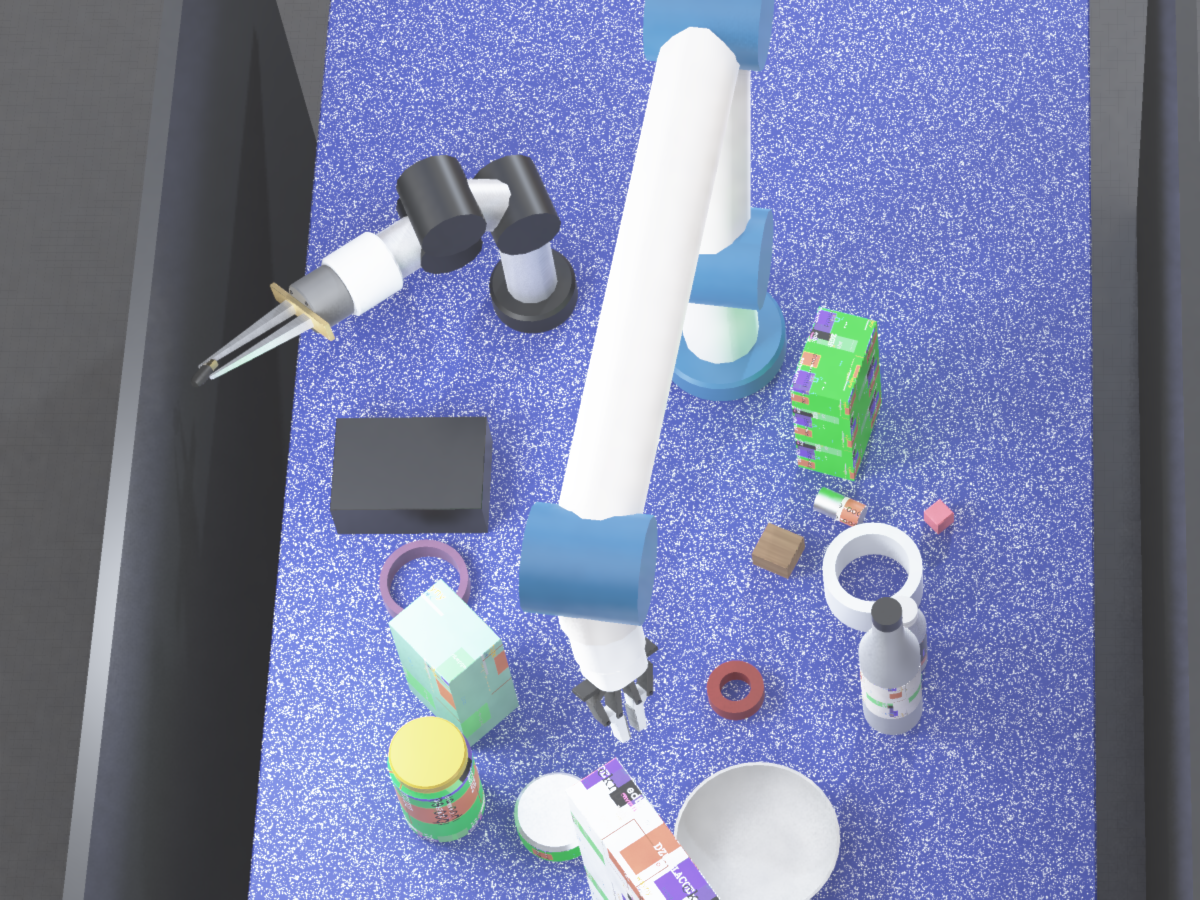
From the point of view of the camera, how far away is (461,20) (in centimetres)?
456.6

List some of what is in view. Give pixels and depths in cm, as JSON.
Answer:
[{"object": "bowl", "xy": [760, 833], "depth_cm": 408.8}, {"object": "can", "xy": [547, 818], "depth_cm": 408.2}]

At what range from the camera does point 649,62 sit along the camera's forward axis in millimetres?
4519

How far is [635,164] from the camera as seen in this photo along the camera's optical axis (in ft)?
12.840

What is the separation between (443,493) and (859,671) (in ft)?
1.527

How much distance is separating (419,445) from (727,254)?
394 millimetres

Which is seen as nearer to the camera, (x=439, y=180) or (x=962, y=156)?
(x=439, y=180)

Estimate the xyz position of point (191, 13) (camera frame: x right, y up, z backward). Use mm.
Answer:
(-432, 462, -4352)

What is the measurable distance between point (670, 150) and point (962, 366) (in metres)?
0.560

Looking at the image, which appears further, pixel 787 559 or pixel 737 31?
pixel 787 559

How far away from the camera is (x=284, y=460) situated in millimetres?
4909

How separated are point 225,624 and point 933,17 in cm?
102.7

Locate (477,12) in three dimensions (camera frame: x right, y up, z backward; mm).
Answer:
(-136, 486, -4569)

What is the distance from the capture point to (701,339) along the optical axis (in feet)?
13.986

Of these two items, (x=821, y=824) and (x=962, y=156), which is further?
(x=962, y=156)

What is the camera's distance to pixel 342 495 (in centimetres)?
424.2

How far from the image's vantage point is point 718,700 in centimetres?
414.2

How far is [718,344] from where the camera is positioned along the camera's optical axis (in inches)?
167.85
